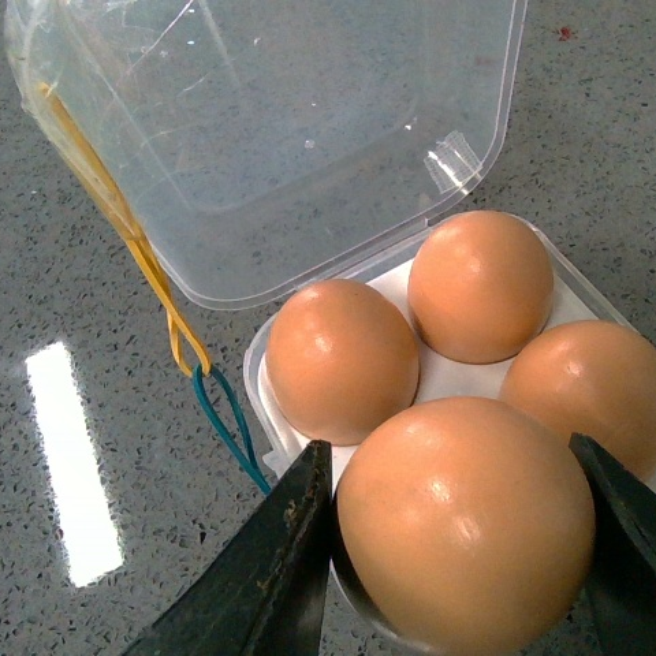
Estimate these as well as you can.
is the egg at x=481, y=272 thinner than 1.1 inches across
no
